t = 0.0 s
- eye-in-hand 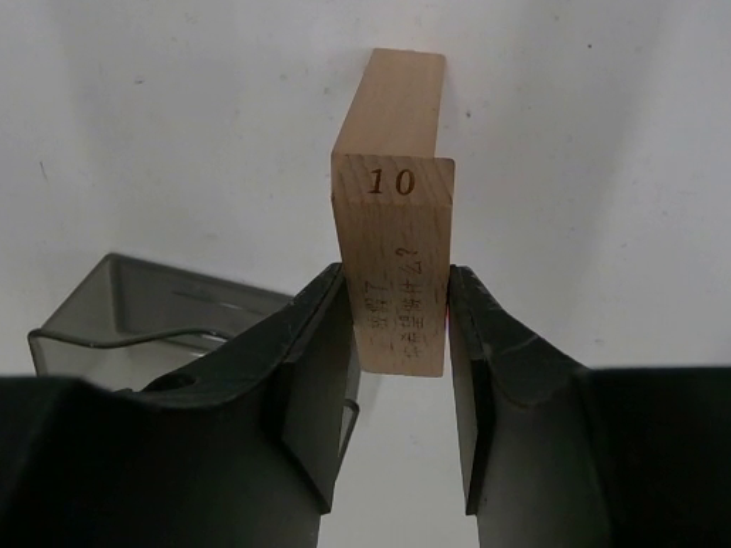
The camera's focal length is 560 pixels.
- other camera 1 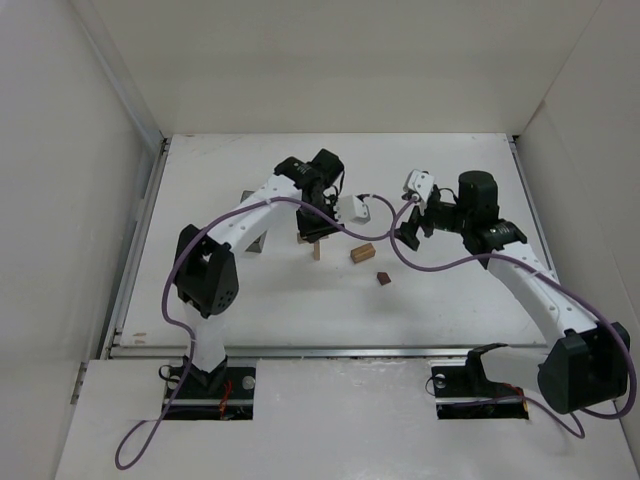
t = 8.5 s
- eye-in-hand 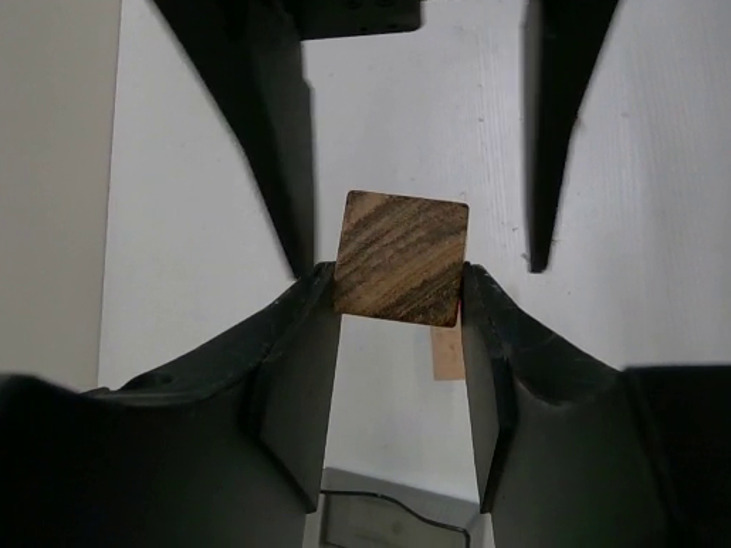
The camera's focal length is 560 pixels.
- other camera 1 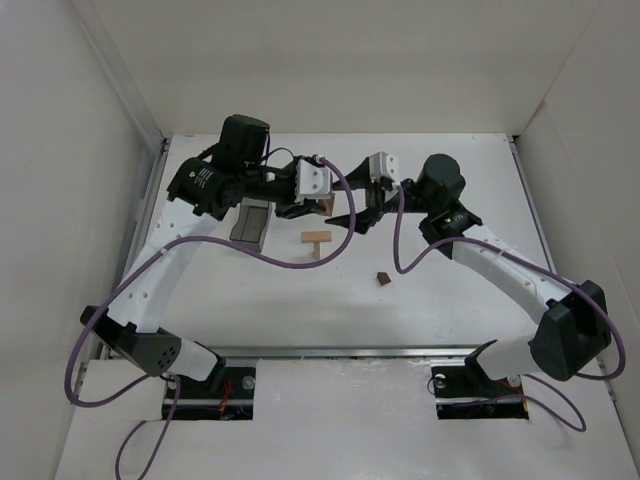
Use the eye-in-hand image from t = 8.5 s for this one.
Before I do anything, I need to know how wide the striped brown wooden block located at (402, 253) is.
That'd be about 1.2 inches.
